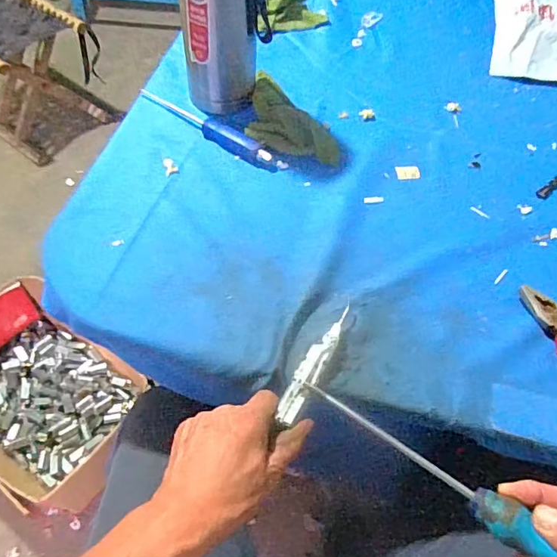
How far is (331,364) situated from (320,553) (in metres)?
0.179

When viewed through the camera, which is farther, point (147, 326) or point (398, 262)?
point (398, 262)

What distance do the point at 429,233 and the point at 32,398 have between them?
2.792 ft

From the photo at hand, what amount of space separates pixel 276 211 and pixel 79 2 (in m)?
1.574

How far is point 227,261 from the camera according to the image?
1.501 feet

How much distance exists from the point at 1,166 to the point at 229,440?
49.17 inches

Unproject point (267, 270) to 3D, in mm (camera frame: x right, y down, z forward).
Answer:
(-10, -7, 457)

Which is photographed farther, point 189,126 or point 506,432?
point 189,126

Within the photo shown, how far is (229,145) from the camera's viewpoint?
54.1cm

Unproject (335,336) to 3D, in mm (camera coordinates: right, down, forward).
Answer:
(48, 48, 408)

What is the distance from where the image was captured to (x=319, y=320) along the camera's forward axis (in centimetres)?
43.3

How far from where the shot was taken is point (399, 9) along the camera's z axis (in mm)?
719

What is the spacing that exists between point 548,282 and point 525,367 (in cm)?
9.7

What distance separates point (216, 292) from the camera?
446mm

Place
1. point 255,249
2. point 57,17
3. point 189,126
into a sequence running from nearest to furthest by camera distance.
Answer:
point 255,249, point 189,126, point 57,17

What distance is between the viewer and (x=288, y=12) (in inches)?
26.68

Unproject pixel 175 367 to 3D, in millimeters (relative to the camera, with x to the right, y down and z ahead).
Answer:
(-89, 77, 425)

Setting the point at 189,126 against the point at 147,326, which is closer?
the point at 147,326

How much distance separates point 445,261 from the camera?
479mm

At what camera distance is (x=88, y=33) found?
1263 mm

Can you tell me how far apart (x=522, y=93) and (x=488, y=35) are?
0.115m

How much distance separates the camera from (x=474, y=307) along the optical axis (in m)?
0.451

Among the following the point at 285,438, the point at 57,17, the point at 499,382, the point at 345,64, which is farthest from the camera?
the point at 57,17
